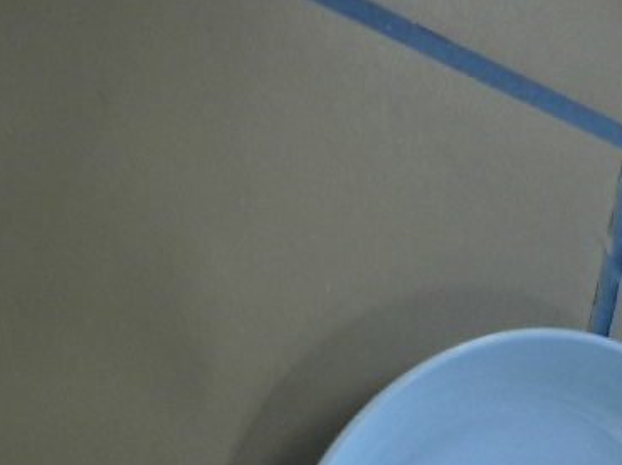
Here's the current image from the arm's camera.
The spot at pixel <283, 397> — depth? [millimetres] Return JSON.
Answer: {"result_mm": 252}
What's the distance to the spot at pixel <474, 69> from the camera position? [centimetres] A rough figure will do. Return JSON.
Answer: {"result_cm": 30}
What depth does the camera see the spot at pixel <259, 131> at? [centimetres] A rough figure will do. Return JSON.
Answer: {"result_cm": 26}
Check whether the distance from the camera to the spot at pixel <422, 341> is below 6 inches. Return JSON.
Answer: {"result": false}
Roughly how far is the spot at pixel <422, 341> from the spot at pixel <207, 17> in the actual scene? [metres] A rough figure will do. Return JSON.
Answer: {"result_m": 0.13}
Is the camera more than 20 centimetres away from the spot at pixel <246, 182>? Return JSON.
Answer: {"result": true}
